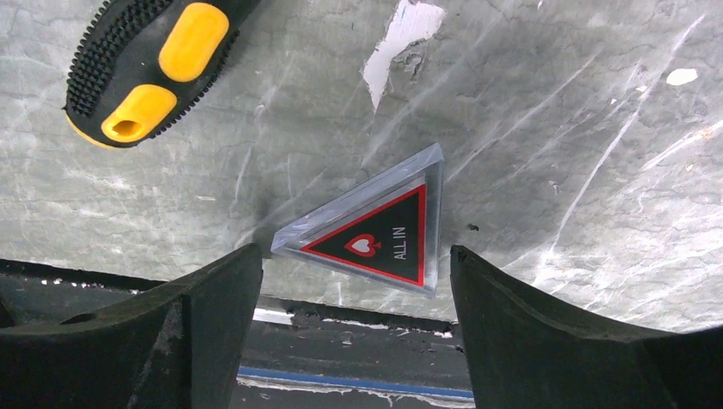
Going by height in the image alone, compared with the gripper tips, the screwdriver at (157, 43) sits higher.
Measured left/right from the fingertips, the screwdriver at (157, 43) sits 38 mm left.
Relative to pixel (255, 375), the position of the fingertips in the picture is higher.
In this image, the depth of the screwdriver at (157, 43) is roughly 76 mm.
